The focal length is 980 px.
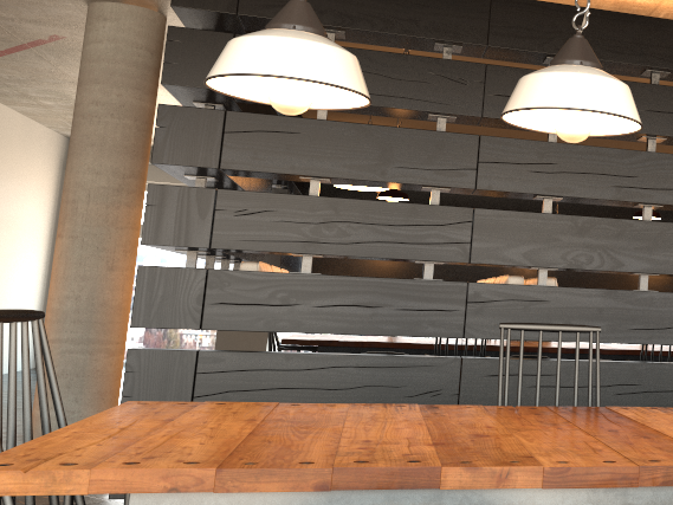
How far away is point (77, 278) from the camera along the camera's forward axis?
7.90 metres

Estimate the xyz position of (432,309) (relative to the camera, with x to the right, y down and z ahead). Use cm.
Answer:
(47, 29, 523)

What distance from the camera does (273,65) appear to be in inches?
91.9

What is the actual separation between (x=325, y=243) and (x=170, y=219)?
70 cm

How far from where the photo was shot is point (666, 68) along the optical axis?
5.24 meters

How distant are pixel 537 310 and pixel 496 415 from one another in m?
2.52

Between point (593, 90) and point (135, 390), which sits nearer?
point (593, 90)

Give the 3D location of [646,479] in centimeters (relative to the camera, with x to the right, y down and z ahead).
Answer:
(57, 45, 187)

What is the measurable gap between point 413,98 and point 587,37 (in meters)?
0.99

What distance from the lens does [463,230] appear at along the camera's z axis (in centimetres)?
524

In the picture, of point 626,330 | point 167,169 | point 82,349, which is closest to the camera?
point 626,330

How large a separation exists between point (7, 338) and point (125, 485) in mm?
12952

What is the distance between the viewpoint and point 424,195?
1105cm

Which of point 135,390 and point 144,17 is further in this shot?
point 144,17

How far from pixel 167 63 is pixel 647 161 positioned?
2419 mm

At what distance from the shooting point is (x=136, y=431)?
95.4 inches

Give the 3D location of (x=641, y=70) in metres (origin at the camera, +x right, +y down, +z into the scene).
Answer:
(1.62, -1.02, 5.36)

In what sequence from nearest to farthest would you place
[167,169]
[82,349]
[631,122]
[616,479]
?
1. [616,479]
2. [631,122]
3. [167,169]
4. [82,349]

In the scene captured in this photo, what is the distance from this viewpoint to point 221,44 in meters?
5.33

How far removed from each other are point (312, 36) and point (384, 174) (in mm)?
2881

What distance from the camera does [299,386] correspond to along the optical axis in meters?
5.24

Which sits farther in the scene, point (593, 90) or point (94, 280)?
point (94, 280)

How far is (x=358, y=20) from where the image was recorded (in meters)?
5.31
